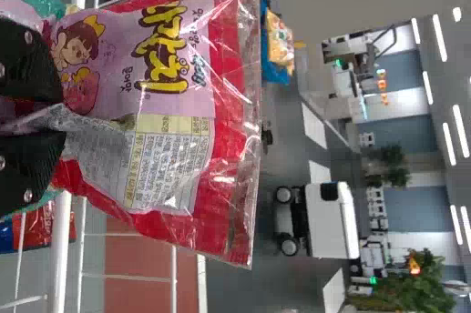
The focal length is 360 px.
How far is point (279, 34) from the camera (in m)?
1.26
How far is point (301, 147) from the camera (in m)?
4.83
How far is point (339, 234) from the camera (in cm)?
331.7
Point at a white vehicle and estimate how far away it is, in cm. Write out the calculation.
Position in the image: (313, 212)
Edge pixels: (315, 183), (317, 256)
Span in the image = √((317 − 315)² + (256 − 183)²) = 73 px
True span ≈ 69.2 cm
Distance from the camera = focal length × true span ÷ span in the image = 360 × 69.2 ÷ 73 = 341.3 cm
